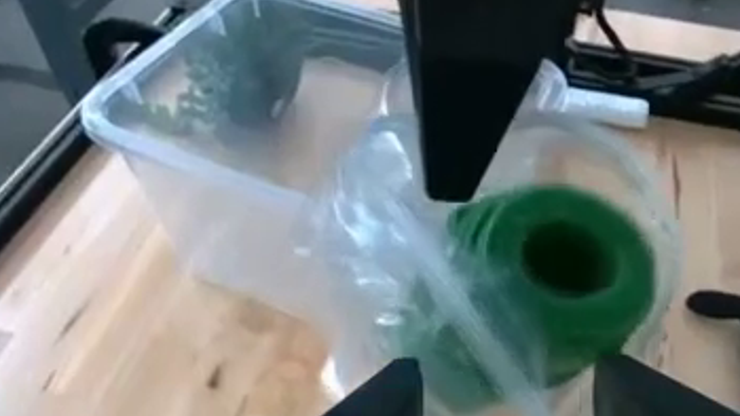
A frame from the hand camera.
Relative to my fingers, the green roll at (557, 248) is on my right.
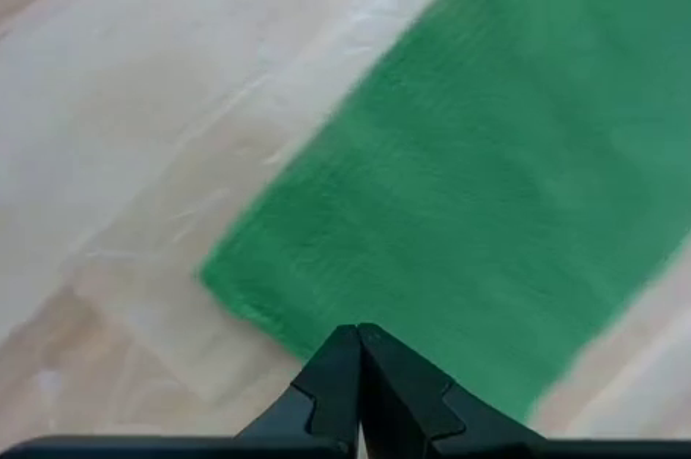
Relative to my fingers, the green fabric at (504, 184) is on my right.
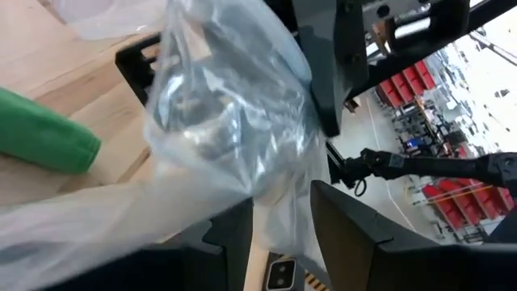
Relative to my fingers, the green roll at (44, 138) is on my left.
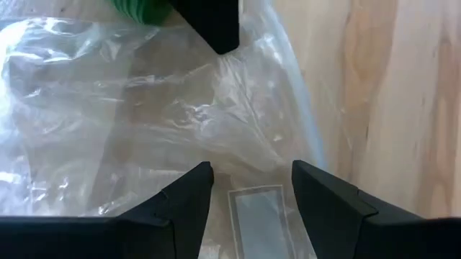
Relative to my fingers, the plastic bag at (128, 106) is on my left.
